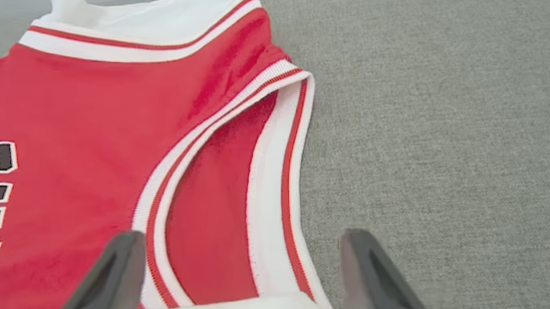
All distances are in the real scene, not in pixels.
distance from point (513, 39) to point (289, 255): 17.7 centimetres
distance from point (33, 102) to point (388, 232): 19.5 centimetres
distance from point (276, 255) to point (244, 13): 14.1 centimetres
